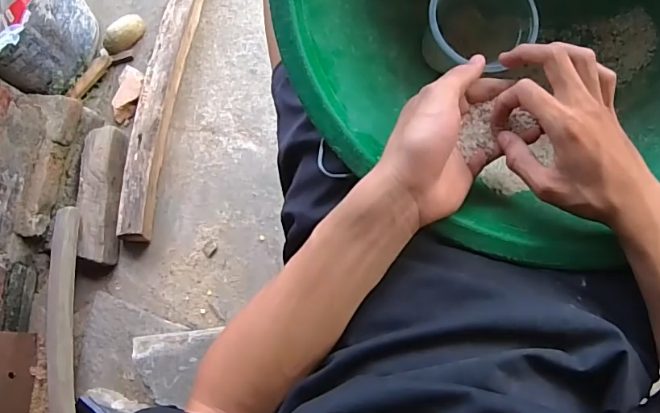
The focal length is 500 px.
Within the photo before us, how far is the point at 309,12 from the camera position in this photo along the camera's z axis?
365 millimetres

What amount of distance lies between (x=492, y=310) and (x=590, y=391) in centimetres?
9.6

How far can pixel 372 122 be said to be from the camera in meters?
0.393

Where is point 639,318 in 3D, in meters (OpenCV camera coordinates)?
(0.239, 0.087, 0.325)

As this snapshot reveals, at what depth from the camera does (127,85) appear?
0.998 m

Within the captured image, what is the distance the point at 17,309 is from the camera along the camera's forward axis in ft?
2.903

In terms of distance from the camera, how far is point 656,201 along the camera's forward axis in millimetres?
294

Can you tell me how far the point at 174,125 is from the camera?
1.012 metres

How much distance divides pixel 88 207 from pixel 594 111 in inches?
35.75

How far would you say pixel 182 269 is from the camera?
0.942 meters

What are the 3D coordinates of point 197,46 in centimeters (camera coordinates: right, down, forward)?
(-31.1, -35.2, 104.6)

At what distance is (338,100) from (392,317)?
16.6 cm

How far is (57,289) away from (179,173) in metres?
0.342

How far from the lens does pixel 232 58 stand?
1.026 metres

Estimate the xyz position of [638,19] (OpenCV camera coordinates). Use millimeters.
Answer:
(316, -211, 430)

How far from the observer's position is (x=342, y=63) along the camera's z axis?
1.316 ft
